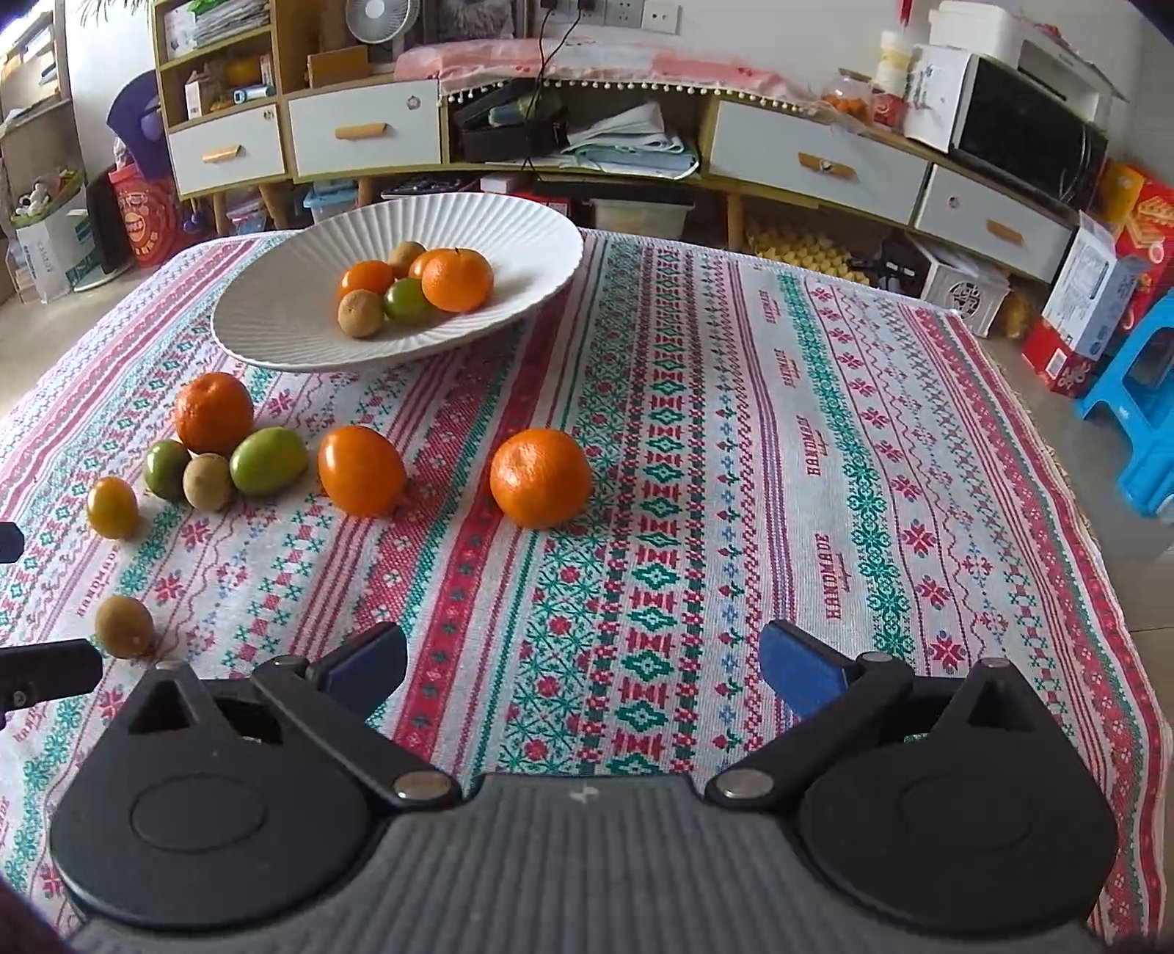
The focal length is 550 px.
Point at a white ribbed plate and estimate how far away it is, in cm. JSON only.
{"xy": [275, 312], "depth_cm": 26.2}
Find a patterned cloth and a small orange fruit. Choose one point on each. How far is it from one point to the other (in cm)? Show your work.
Patterned cloth: at (808, 448), depth ~ 23.4 cm
Small orange fruit: at (540, 475), depth ~ 19.0 cm
Offset across the image ~ 11.9 cm
Depth offset = 23.4 - 19.0 = 4.4 cm
Straight-line distance = sqrt(offset across the image**2 + depth offset**2) = sqrt(11.9**2 + 4.4**2) = 12.7 cm
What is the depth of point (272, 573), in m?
0.18
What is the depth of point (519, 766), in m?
0.15
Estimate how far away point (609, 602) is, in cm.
18.7
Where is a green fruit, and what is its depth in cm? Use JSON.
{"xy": [271, 459], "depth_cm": 19.7}
